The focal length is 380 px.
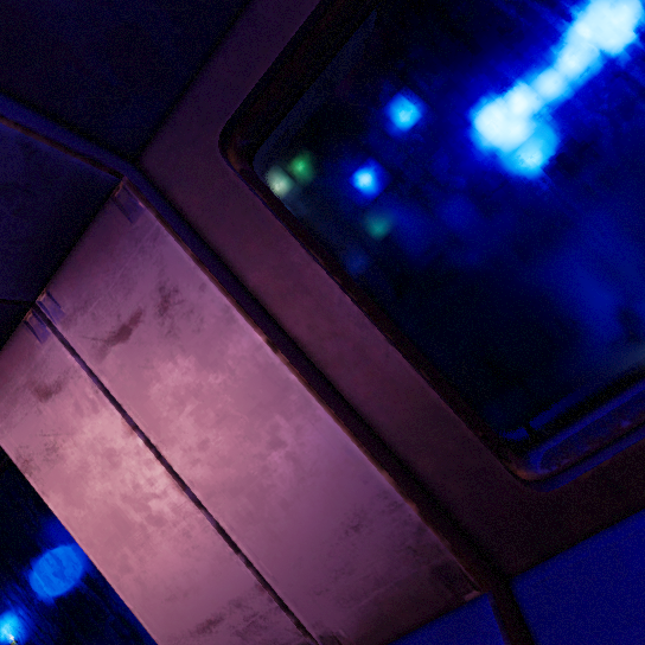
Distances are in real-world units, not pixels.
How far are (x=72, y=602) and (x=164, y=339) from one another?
1.44 m

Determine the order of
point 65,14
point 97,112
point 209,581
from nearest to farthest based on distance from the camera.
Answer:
point 65,14, point 97,112, point 209,581

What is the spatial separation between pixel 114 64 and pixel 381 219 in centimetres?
70

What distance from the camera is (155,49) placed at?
0.82m

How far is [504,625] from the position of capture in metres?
0.73

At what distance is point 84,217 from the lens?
2.88 feet

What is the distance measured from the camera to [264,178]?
1093mm

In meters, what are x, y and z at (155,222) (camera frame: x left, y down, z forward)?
(0.38, -0.23, 0.86)

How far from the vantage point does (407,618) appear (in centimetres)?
84

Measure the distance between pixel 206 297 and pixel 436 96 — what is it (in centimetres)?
75

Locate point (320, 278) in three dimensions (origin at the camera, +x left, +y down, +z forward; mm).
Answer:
(7, -105, 911)

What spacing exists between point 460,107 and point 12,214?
1048 mm

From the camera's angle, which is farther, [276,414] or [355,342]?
[355,342]

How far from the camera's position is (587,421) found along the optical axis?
94 centimetres

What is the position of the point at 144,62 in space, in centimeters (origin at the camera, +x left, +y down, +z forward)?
(39, -57, 82)

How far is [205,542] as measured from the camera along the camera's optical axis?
0.94 m

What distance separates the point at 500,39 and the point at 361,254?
58 cm

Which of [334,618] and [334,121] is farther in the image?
[334,121]

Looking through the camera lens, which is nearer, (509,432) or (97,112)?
(97,112)

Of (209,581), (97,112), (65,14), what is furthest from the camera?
(209,581)

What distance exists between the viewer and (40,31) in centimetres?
68

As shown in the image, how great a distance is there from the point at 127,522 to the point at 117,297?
0.61 m

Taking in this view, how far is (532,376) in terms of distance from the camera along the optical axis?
1000mm
